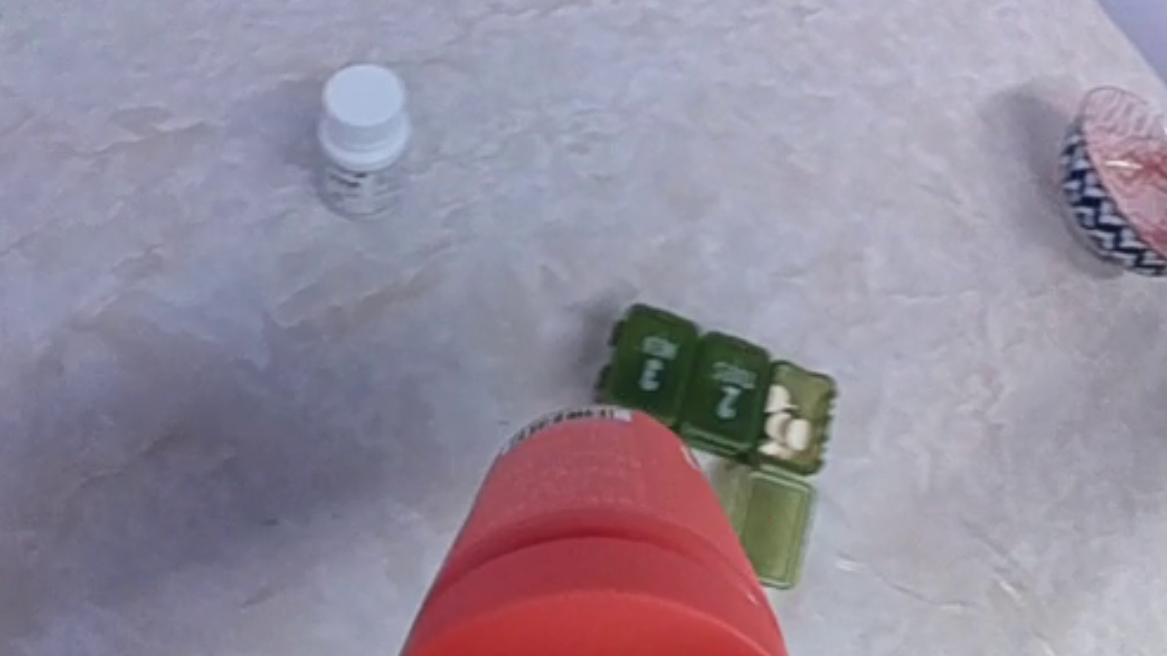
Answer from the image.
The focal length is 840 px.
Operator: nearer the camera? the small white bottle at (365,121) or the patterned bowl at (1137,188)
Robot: the small white bottle
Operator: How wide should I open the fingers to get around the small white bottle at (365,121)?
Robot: 3.2 cm
